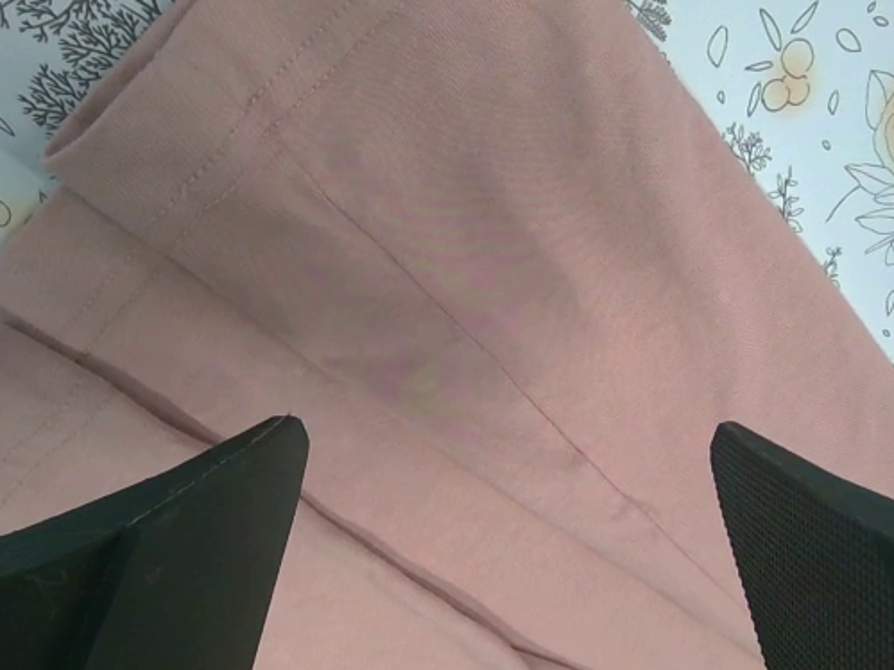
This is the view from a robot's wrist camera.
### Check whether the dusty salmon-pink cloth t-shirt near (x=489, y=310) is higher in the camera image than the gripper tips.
Yes.

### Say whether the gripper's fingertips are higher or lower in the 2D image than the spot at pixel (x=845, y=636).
In the 2D image, the gripper's fingertips appear higher than the spot at pixel (x=845, y=636).

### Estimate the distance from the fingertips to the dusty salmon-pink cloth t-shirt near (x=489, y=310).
The gap is 0.048 m.

